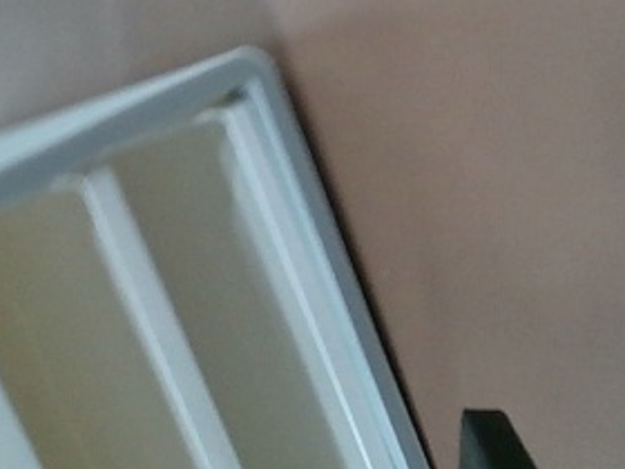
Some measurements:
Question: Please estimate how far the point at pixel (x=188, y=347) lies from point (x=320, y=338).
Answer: 63 millimetres

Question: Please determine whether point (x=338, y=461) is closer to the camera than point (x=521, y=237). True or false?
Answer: false

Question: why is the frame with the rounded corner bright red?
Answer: it's not red, it's pale grey

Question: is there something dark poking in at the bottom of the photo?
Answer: yes, a dark piece pokes in at the bottom edge.

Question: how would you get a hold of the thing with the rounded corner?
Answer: grip it gently by its outer edge

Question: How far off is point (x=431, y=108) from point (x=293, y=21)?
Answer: 69 millimetres

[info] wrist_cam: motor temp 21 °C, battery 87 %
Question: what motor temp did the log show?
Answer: the log showed a motor temp of 21 °c.

